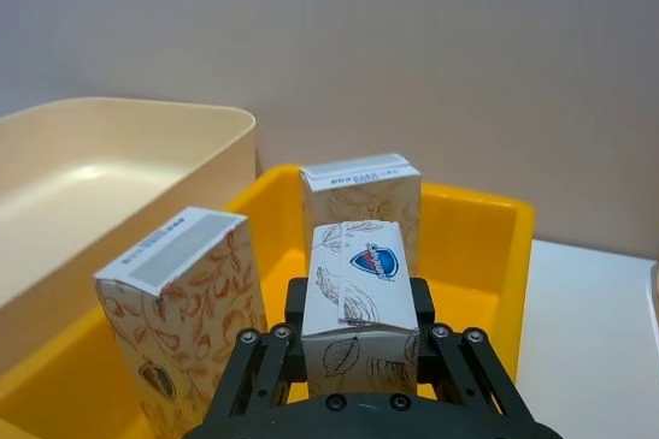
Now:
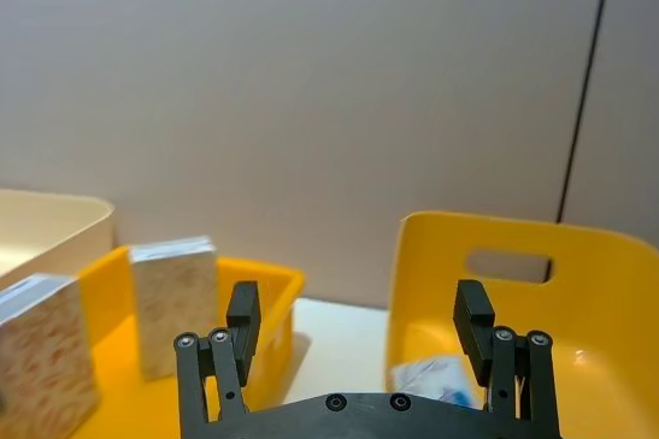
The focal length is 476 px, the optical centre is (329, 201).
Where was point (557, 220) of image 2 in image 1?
out of view
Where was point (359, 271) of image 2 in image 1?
[579, 199]
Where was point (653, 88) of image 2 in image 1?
out of view
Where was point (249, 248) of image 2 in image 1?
[425, 167]
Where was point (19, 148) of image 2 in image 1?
[146, 50]
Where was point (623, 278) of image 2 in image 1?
out of view
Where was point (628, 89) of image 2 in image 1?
out of view
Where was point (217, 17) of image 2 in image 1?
out of view
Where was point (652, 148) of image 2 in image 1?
out of view
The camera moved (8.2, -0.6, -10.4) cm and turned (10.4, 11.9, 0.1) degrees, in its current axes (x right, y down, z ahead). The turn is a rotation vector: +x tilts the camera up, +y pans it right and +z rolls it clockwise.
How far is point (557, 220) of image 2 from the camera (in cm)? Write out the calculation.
Same point in image 1: out of view, so can't triangulate
Depth ≈ 43.3 cm
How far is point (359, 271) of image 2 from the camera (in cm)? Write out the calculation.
Same point in image 1: (579, 199)
Lens distortion: small
Without the rotation = (579, 199) rotated by (-10.4, -11.9, -0.1) degrees = (466, 283)
Shift in x = 466 − 359 = 107 px
Pixels from centre = 466 − 329 = 137 px
Depth = (focal length × move right − pixels from centre × move ahead) ÷ shift = (476 × 8.2 − 137 × (-10.4)) ÷ 107 = (3903.2 − (-1424.8)) ÷ 107 = 5328 ÷ 107 = 49.8 cm
